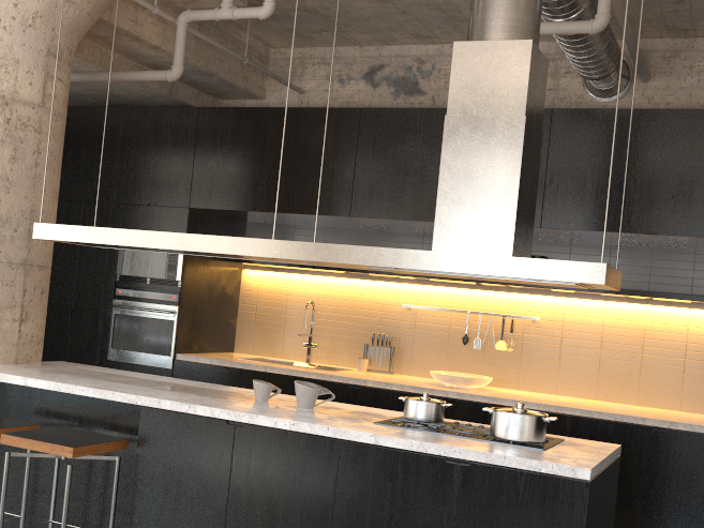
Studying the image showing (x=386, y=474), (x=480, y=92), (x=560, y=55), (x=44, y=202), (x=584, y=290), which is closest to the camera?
(x=386, y=474)

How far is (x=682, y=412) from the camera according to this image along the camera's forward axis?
23.5 feet

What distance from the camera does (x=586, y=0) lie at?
5.69 meters

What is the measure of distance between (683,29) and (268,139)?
10.6ft

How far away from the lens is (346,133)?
7376mm

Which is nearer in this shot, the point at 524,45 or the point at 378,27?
the point at 524,45

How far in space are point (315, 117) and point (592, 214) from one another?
226cm

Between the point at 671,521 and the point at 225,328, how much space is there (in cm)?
411

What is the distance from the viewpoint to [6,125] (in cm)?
546

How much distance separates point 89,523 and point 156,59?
13.1 ft

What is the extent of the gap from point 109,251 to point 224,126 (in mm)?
1499

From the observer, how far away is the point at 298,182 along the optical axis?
7.50m

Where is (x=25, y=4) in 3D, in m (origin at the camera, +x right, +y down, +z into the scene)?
(-1.90, -1.51, 5.46)

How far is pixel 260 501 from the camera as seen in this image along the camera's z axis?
4377 millimetres

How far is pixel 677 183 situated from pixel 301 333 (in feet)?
11.6

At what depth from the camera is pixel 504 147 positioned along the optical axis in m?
4.37

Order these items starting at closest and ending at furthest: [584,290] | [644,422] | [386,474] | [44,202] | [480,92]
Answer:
[386,474] < [480,92] < [44,202] < [644,422] < [584,290]

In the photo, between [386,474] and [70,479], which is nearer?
[386,474]

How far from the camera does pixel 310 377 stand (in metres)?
7.37

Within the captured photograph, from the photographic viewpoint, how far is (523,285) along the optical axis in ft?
24.2

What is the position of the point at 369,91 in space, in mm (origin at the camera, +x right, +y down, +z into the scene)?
(147, -1521, 8449)

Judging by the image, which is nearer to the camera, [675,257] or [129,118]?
[675,257]

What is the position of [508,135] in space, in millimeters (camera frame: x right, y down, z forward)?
(706, -581, 4366)
